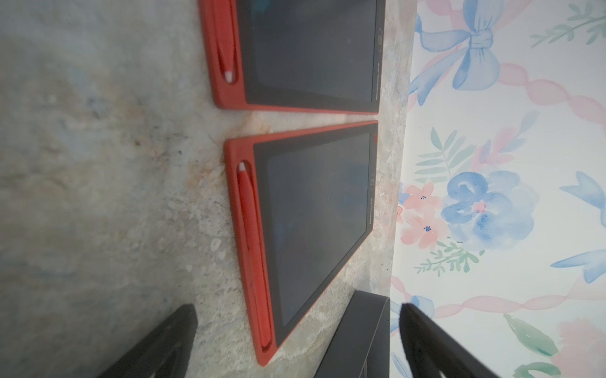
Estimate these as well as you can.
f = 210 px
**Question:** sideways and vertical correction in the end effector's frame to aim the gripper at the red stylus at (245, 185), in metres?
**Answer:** The sideways and vertical offset from the gripper's axis to the red stylus at (245, 185) is 0.028 m to the left and 0.041 m up.

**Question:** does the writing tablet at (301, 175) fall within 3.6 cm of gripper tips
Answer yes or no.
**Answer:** No.

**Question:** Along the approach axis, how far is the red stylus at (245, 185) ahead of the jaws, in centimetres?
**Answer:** Approximately 3.9 cm.

